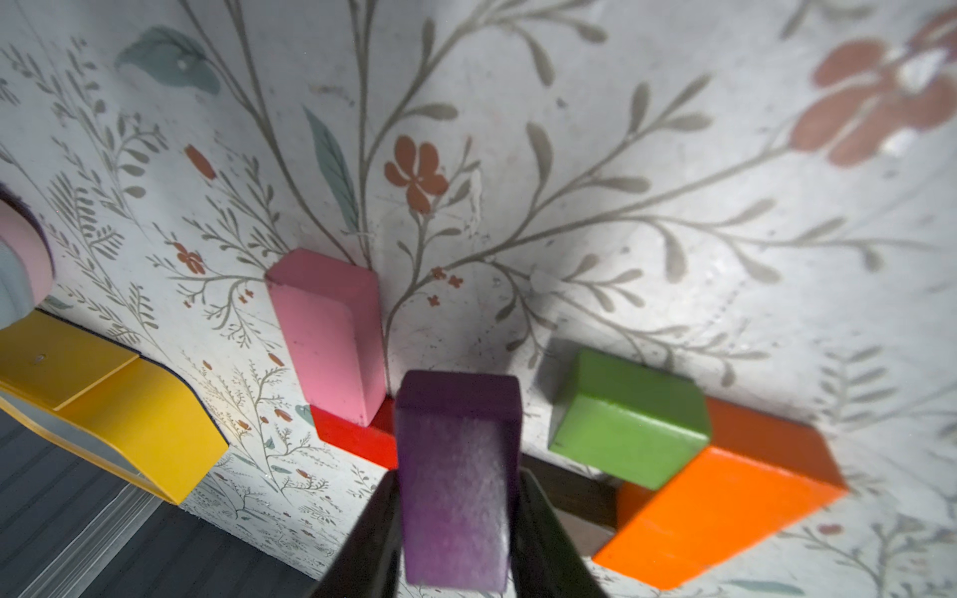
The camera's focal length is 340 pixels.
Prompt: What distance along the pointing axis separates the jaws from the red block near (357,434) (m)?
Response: Approx. 0.035 m.

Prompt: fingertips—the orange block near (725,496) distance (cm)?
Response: Approx. 6.8 cm.

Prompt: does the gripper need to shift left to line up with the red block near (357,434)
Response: Yes.

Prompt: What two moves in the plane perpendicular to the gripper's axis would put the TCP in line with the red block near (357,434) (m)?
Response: Left: 0.044 m, then down: 0.021 m.

